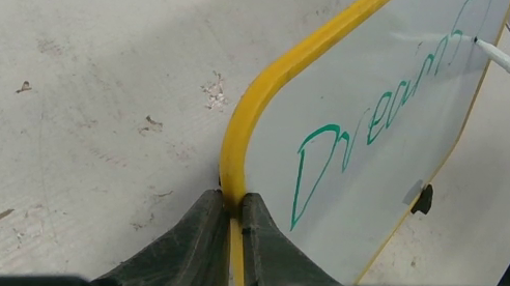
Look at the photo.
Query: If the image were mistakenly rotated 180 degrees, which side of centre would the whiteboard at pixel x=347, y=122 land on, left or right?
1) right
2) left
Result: 2
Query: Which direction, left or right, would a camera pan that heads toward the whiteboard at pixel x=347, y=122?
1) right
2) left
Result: 1
